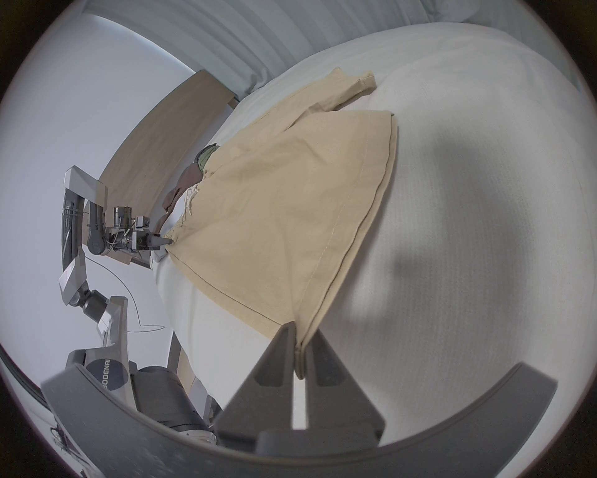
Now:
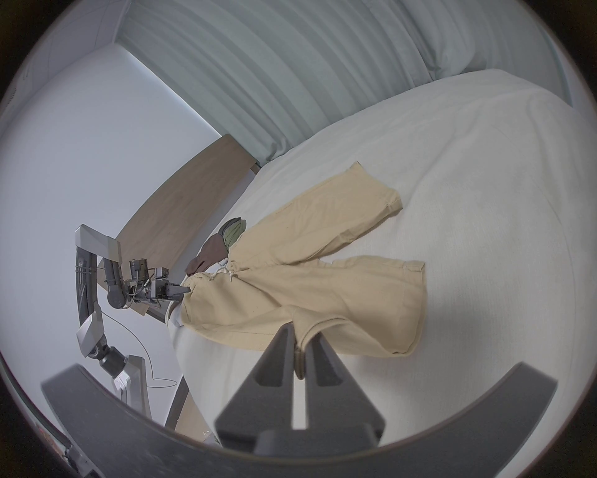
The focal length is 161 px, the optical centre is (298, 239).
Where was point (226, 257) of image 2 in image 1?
[201, 180]
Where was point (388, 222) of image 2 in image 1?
[361, 99]
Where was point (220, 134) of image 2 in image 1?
[195, 71]
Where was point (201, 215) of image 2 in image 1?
[176, 154]
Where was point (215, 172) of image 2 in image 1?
[189, 108]
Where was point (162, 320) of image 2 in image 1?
[146, 265]
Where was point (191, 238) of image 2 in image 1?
[168, 179]
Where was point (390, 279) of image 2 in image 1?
[358, 122]
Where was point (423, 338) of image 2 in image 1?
[404, 172]
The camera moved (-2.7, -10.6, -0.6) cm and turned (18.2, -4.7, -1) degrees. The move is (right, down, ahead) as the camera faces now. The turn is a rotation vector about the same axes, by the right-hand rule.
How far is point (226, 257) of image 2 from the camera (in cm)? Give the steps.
Same point in image 1: (201, 180)
Lens distortion: too large to triangulate
Depth by eye ≈ 55.2 cm
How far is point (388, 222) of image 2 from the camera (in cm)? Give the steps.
Same point in image 1: (361, 99)
Lens distortion: too large to triangulate
Depth by eye ≈ 21.4 cm
